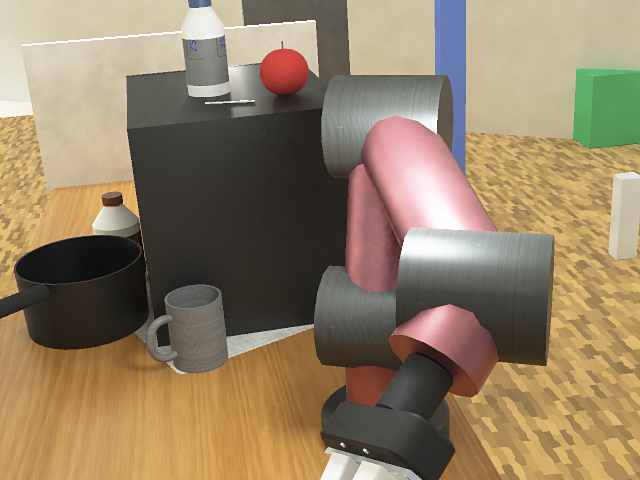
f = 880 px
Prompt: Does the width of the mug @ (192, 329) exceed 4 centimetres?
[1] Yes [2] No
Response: 1

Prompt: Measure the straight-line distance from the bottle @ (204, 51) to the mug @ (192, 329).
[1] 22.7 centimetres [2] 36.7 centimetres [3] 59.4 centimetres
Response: 2

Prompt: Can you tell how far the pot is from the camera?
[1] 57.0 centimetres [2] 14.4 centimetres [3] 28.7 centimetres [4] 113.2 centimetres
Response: 4

